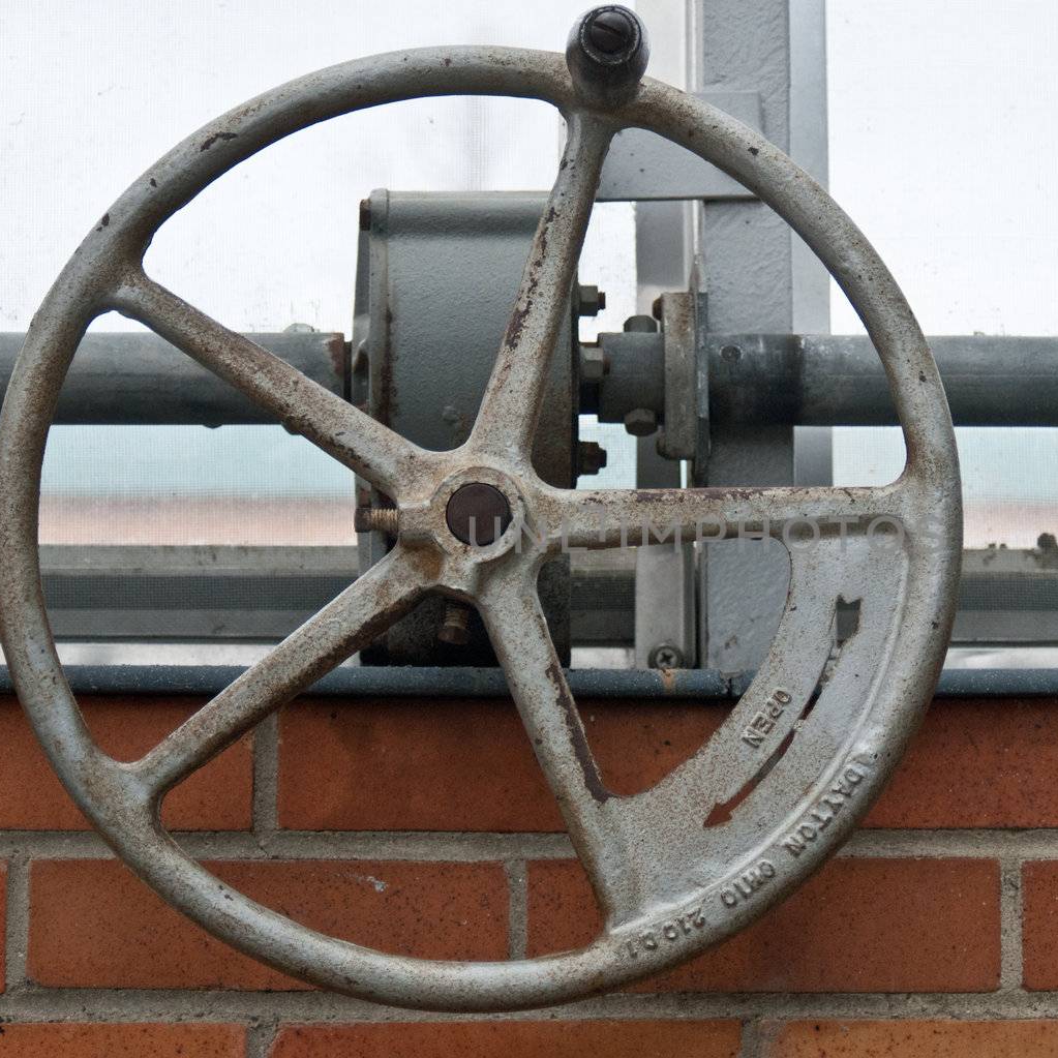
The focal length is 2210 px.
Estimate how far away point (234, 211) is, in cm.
105.5
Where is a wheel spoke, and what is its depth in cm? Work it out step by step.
Pixel: (716, 513)
Edge pixels: (537, 519), (901, 510)
Size in pixels = sqrt((901 - 537)^2 + (519 - 510)^2) = 364 px
Real size: about 13.9 cm
Depth = focal length * real size / size in pixels = 2210 * 13.9 / 364 = 84.4 cm
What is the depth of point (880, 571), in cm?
84.2
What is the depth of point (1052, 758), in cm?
96.9
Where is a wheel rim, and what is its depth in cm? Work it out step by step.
Pixel: (650, 828)
Edge pixels: (47, 300), (881, 783)
Size in pixels = sqrt((881 - 47)^2 + (783 - 300)^2) = 964 px
Real size: about 36.3 cm
Depth = focal length * real size / size in pixels = 2210 * 36.3 / 964 = 83.2 cm
